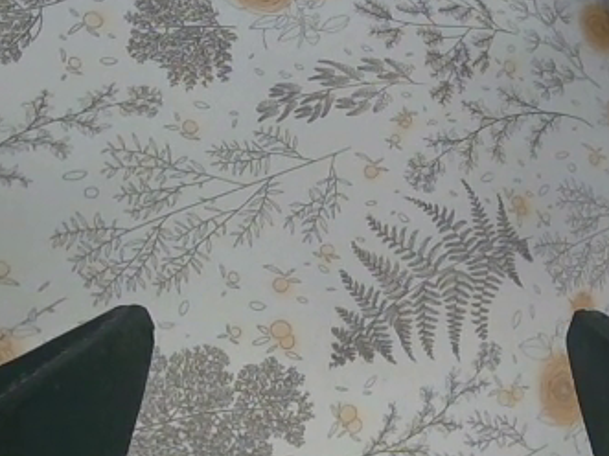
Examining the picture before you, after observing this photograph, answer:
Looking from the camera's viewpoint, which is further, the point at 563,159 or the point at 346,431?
the point at 563,159

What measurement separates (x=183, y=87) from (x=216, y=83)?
18 millimetres

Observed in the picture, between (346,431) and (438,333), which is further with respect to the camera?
(438,333)

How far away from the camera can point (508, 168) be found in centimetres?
46.2

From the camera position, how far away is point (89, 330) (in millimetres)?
131

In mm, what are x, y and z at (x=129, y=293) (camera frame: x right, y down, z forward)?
(-85, 32, 362)

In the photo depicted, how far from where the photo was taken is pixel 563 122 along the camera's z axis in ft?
1.596

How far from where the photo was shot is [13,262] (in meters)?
0.346

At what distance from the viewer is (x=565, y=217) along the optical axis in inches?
18.60

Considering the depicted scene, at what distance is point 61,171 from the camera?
36.1cm

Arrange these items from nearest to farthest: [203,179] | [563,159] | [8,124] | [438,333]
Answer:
[8,124] → [203,179] → [438,333] → [563,159]

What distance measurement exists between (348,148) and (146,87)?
11.7cm

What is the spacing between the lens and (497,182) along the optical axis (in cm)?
45.6

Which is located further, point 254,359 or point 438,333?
point 438,333

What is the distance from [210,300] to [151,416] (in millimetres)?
64

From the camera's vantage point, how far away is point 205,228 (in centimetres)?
38.1

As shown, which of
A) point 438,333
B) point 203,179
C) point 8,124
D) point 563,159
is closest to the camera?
point 8,124

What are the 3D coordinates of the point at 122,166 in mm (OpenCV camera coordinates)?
(-91, -31, 372)

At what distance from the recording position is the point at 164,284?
36.9 cm

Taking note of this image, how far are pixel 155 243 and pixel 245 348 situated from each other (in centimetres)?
7.1

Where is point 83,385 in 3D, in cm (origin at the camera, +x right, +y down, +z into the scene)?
(-3.6, 2.6, 11.9)

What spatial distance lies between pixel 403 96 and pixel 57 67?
19.7 cm
